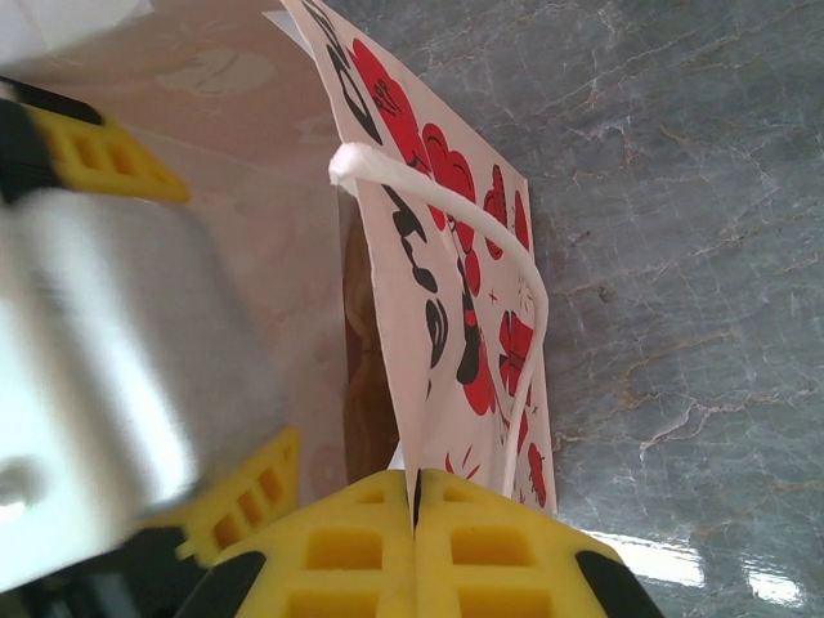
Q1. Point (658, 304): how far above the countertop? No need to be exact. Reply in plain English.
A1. It's 0 cm up.

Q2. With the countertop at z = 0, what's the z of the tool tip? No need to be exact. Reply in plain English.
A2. The tips are 24 cm up.

